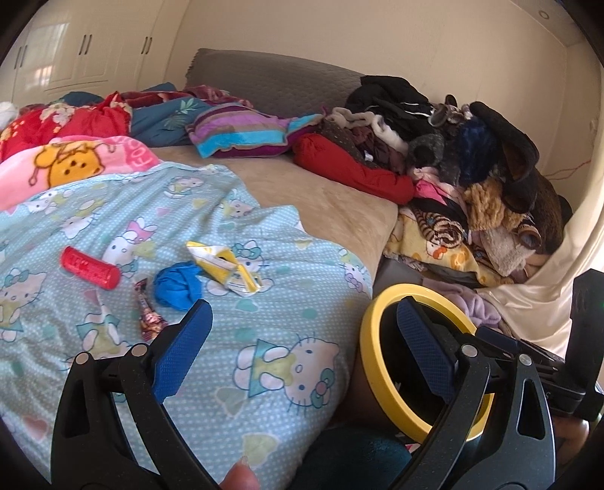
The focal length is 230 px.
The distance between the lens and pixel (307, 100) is 1375 millimetres.
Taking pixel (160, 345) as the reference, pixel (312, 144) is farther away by 757 millimetres.
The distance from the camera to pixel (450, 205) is 802 millimetres.
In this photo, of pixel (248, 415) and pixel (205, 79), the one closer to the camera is pixel (248, 415).
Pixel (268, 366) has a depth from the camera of 207 millimetres.
